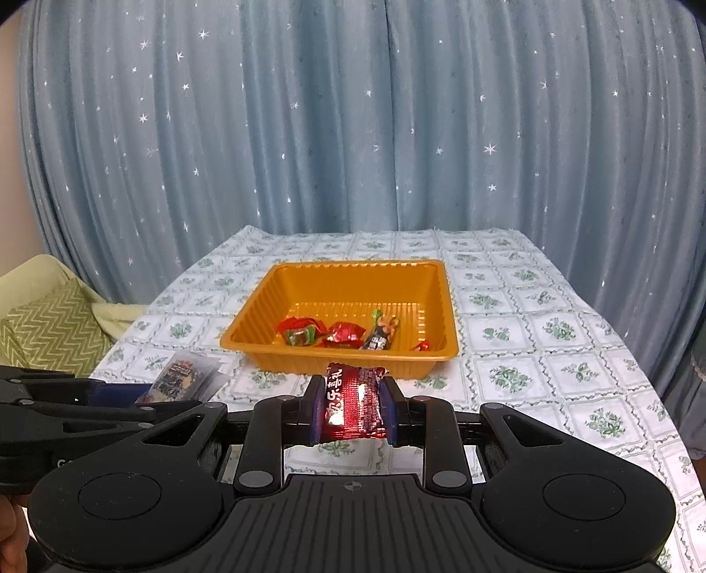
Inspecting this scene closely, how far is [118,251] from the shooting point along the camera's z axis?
1.02m

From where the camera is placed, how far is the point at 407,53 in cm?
61.4

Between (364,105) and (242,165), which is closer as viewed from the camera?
(364,105)

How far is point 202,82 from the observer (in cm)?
69.9

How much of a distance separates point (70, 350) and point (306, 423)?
1198mm

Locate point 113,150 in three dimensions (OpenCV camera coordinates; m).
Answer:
(-0.842, -0.546, 0.843)

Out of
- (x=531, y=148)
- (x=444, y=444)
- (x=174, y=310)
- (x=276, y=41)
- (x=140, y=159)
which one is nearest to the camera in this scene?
(x=444, y=444)

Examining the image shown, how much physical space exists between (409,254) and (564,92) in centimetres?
66.9

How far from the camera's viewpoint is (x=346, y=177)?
83.2 centimetres

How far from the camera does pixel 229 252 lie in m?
0.79

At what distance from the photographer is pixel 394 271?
0.50 metres

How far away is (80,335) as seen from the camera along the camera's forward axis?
878mm

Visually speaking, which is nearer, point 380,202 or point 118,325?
point 380,202

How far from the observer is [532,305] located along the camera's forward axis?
18.84 inches

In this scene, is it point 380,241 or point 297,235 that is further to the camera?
point 297,235

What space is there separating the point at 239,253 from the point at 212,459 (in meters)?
0.78

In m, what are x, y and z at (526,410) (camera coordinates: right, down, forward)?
(0.191, 0.116, 0.313)

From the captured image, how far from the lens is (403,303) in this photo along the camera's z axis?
0.51 m

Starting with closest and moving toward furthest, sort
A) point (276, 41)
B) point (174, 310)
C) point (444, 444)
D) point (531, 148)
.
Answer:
point (444, 444) < point (174, 310) < point (276, 41) < point (531, 148)

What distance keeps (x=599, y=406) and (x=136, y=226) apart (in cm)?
135.7

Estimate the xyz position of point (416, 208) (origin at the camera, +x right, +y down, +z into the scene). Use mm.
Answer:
(170, -255, 840)

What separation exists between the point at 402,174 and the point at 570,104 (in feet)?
1.80

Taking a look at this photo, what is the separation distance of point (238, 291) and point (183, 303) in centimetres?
11.7
